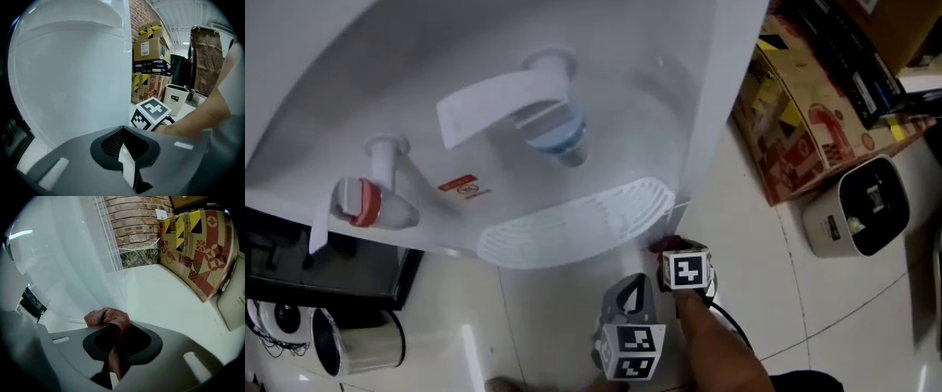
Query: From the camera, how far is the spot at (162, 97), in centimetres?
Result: Somewhere near 46.2 cm.
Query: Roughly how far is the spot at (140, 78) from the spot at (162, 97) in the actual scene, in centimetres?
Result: Straight line: 26.0 cm.
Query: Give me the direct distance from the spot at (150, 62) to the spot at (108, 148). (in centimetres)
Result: Around 69.7 cm, point to point.
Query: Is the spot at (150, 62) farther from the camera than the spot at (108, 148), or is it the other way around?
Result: The spot at (150, 62) is further.
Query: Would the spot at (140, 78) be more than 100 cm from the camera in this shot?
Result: no
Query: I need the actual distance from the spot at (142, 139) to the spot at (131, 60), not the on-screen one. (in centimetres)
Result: Roughly 18.3 cm in a straight line.
